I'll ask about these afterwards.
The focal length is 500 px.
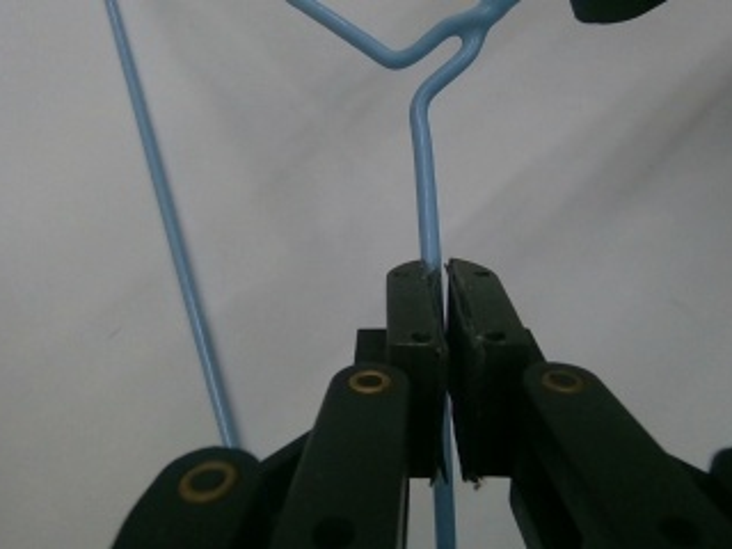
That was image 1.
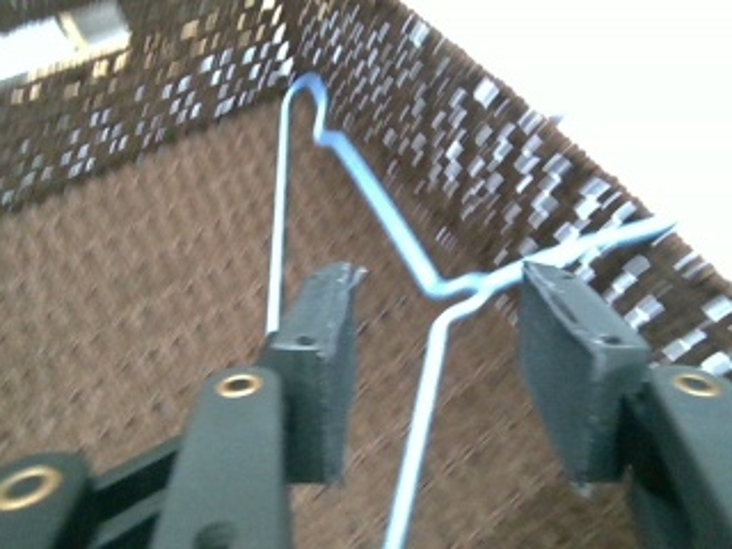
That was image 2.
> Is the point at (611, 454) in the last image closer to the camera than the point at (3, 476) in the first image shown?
Yes
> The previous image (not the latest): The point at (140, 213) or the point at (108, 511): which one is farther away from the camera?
point at (140, 213)
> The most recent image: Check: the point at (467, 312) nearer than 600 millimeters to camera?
Yes
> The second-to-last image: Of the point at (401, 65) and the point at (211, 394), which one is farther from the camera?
point at (401, 65)
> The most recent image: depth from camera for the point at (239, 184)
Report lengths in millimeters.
304
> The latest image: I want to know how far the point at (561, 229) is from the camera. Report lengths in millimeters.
182
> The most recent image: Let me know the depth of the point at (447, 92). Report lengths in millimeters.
206
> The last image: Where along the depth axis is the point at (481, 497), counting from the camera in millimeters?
210
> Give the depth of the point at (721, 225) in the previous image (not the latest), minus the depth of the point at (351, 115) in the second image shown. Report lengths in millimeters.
-130
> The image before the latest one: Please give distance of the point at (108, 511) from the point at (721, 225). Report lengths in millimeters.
218
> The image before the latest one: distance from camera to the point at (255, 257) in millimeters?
171
